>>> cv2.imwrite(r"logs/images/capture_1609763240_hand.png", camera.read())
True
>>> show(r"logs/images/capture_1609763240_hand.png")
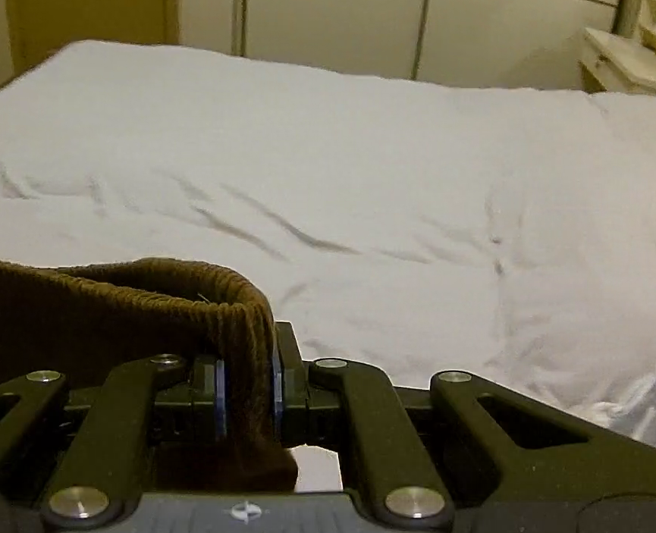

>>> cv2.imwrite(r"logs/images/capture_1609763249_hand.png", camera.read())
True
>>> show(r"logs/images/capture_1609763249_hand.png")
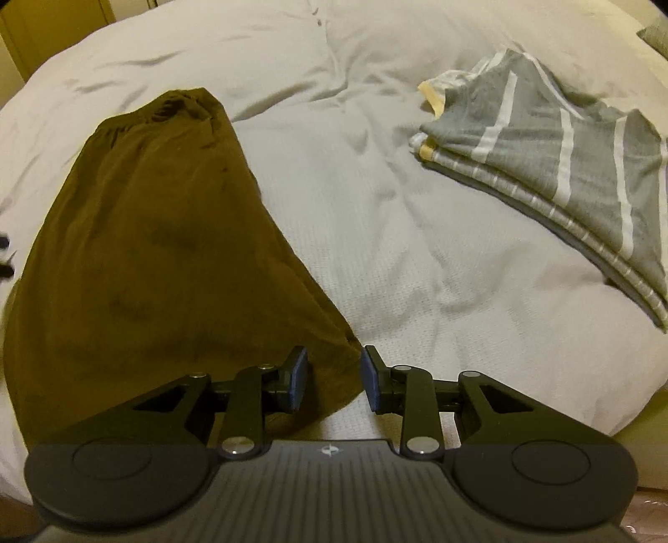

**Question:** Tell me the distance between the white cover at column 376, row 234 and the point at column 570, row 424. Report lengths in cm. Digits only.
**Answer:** 19

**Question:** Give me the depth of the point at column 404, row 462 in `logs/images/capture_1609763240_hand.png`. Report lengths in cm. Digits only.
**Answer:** 7

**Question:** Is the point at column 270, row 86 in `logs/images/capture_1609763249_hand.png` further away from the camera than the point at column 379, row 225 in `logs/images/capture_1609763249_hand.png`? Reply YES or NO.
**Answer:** YES

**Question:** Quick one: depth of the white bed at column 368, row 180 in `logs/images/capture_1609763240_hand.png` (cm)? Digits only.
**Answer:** 112

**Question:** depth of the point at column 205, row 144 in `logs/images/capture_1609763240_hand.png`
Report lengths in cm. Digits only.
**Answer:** 112

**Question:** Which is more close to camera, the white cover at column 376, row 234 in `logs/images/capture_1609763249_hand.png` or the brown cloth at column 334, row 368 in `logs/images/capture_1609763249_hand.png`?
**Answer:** brown cloth

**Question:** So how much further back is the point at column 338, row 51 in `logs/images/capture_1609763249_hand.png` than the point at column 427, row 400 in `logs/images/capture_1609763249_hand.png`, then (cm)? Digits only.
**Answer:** 29

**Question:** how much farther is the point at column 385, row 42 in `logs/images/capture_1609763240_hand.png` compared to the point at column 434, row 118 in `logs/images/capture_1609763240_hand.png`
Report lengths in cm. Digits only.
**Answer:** 101

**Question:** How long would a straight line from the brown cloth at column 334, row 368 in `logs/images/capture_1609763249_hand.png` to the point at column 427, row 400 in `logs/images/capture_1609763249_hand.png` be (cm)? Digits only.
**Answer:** 10

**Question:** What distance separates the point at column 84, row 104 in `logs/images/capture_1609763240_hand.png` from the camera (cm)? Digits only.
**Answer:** 119

